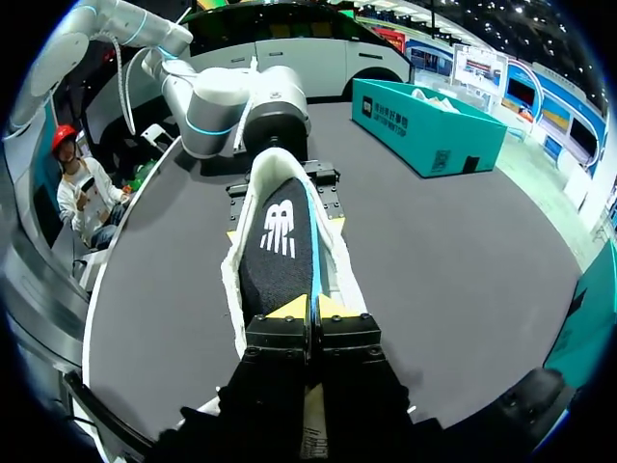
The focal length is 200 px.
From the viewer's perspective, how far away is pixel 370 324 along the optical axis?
82 millimetres

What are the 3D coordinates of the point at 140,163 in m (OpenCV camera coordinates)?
(-1.965, -0.679, 1.671)

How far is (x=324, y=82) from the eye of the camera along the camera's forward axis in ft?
6.70

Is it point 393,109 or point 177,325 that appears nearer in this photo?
point 177,325

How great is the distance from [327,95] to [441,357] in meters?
2.65

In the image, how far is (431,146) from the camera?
30.2 cm

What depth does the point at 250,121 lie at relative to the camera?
7.16 inches

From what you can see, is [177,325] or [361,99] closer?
[177,325]

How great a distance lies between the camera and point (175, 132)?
1.76 metres

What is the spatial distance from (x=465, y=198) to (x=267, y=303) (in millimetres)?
378

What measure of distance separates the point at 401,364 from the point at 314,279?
0.13 meters

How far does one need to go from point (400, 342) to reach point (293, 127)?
0.775 ft

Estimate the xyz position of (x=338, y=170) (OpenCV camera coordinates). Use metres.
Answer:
(0.052, -0.097, 0.369)

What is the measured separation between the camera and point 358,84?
0.48m

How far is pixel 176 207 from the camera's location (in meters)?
0.32

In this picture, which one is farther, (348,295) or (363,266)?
(363,266)

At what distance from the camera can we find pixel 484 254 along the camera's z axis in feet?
0.70

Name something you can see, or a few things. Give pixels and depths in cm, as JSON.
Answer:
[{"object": "insole", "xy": [283, 241], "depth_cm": 14.1}]
